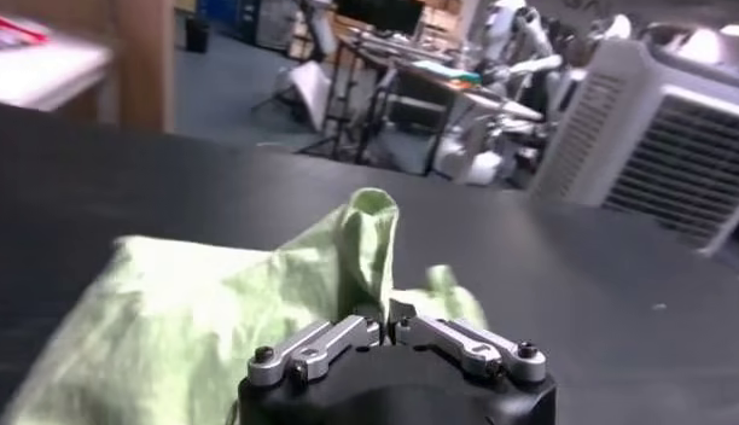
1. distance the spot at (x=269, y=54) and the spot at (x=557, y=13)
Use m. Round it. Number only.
6.2
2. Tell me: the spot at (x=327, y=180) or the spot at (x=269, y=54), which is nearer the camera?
spot at (x=327, y=180)
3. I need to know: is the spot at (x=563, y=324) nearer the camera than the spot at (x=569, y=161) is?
yes
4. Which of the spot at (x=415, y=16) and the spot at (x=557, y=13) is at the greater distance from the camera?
spot at (x=557, y=13)
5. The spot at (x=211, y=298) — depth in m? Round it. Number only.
0.3
